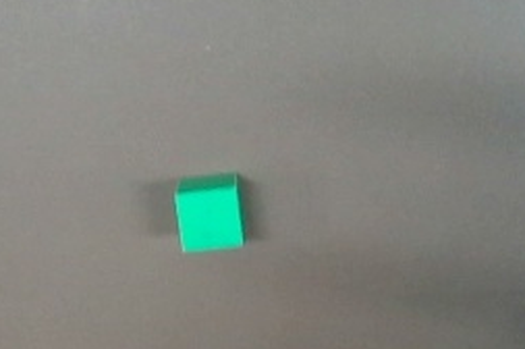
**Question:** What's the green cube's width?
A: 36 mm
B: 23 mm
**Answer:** A

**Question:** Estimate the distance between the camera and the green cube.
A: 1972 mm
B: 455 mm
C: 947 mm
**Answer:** B

